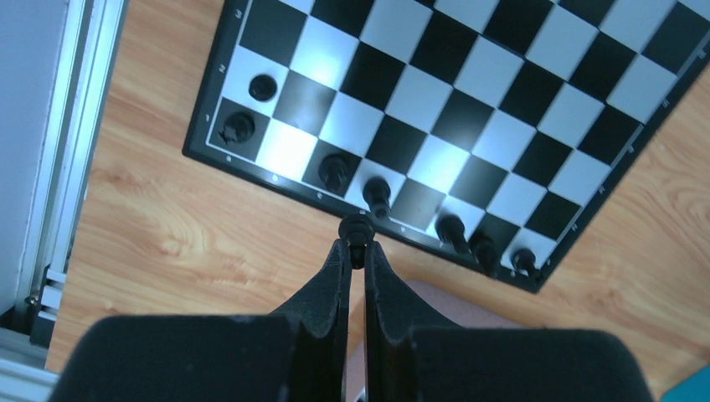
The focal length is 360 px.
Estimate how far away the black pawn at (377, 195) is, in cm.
24.3
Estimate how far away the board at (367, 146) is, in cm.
23.8
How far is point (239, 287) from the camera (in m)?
0.292
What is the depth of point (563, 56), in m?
0.217
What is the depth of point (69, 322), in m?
0.298
